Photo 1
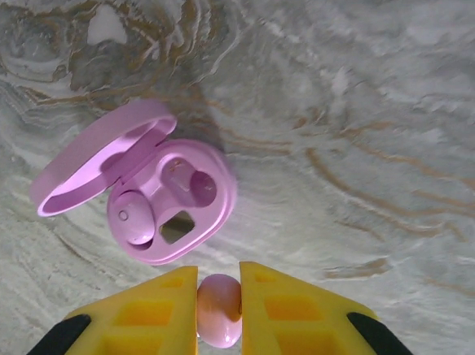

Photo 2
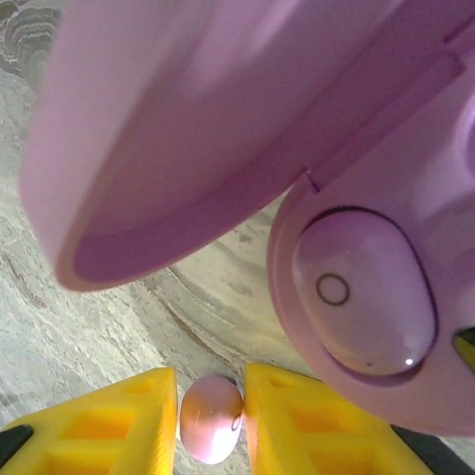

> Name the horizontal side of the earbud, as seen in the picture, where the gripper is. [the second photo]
left
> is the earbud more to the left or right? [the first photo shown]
left
